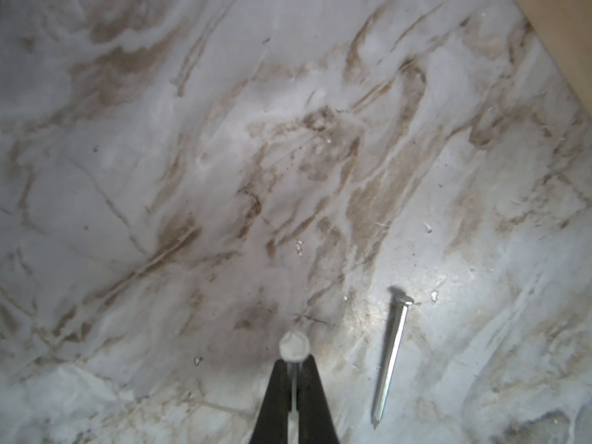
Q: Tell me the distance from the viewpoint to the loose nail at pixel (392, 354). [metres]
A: The camera is 0.105 m from the loose nail at pixel (392, 354).
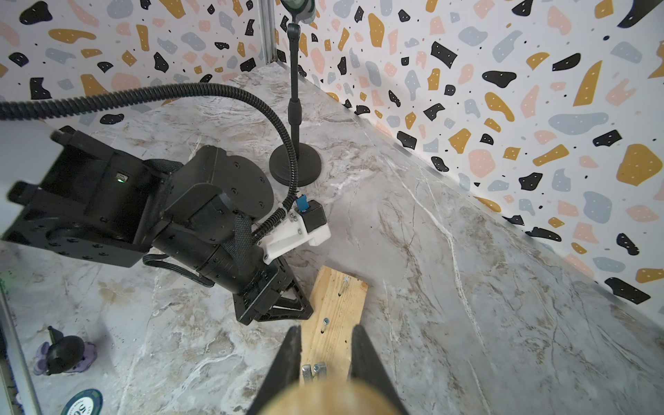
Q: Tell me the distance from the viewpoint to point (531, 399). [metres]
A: The camera is 0.332 m from point (531, 399).
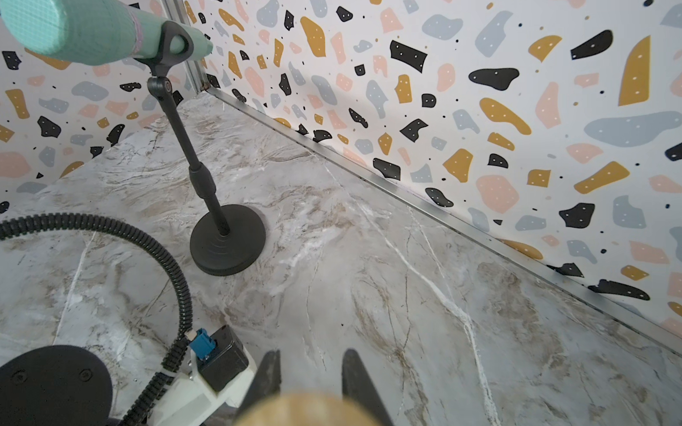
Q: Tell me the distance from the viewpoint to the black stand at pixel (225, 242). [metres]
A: The camera is 0.424 m from the black stand at pixel (225, 242).
